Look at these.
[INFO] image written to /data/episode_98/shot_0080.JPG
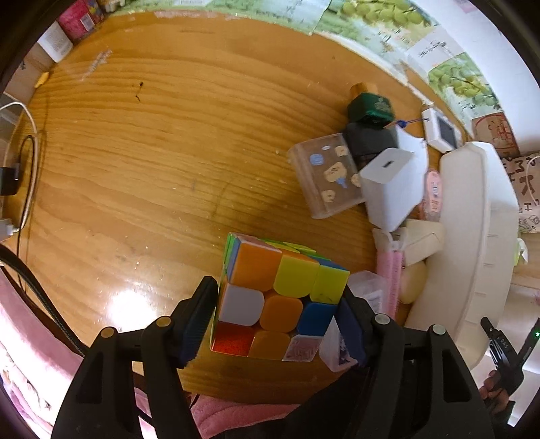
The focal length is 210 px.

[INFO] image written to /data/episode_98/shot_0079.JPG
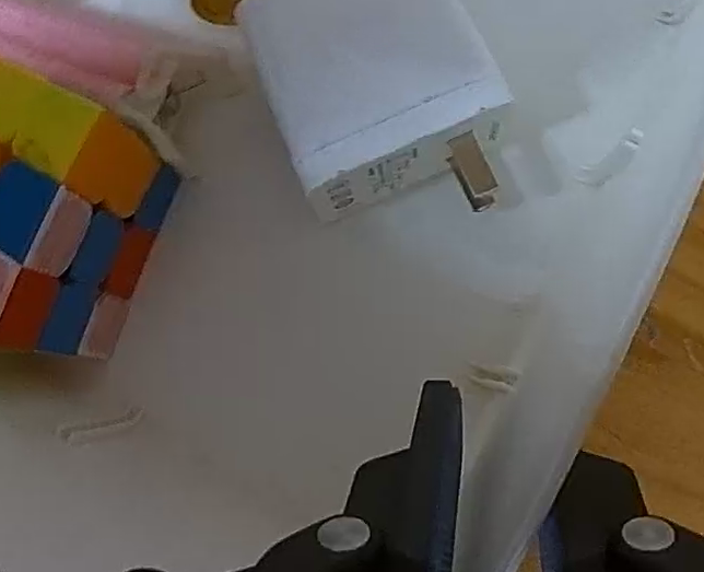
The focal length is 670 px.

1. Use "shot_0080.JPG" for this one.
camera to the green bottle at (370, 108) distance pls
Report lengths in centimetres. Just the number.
14.9
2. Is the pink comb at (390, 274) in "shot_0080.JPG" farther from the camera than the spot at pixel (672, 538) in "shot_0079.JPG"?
yes
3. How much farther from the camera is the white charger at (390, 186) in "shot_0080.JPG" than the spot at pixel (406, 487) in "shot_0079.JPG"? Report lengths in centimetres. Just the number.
4.8
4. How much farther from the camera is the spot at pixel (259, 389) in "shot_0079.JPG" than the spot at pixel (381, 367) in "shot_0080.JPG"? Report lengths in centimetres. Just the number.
17.4
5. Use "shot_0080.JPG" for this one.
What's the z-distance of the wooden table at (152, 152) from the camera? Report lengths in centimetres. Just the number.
15.3
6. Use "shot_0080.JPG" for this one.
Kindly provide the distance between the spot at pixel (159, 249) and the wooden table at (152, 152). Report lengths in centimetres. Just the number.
8.5
